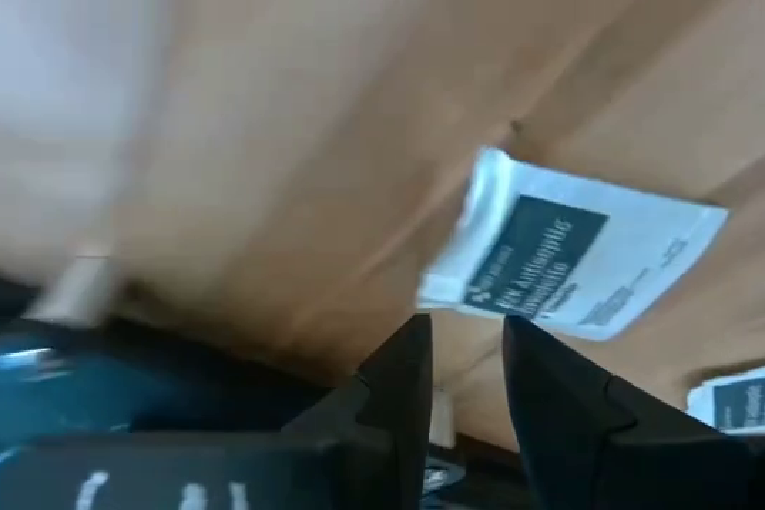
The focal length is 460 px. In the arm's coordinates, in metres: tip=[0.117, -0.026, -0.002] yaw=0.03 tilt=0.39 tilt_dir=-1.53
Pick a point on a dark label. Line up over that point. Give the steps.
Dark label: pixel (571, 264)
Spot straight below the gripper: (473, 326)
Gap right in the picture ≈ 0.019 m
Gap up in the picture ≈ 0.022 m
Picture right, in the arm's axes = (cos(yaw), sin(yaw)) = (cos(0.03), sin(0.03)) = (1.000, 0.030)
Picture up, in the arm's axes = (-sin(yaw), cos(yaw)) = (-0.030, 1.000)
Move = gap right × picture right + gap up × picture up = 0.019 × (1.000, 0.030) + 0.022 × (-0.030, 1.000) = (0.018, 0.023) m
New position = tip + move = (0.117, -0.026) + (0.018, 0.023) = (0.135, -0.003) m
Length of the move = √(0.018² + 0.023²) = 0.029 m
Lined up before moving (within 0.02 m)? 0.029 ≥ 0.02, so no
